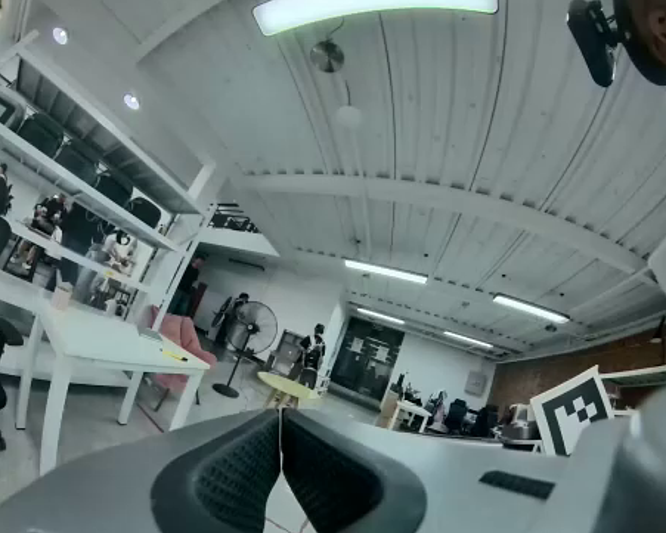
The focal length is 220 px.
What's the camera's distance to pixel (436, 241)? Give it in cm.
317.7 cm.
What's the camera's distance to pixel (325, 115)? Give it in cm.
195.4 cm.
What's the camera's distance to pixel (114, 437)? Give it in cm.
78.9 cm.
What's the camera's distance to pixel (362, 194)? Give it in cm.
250.0 cm.
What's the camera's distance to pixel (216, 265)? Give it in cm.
605.5 cm.
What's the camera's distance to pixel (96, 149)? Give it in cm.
116.3 cm.
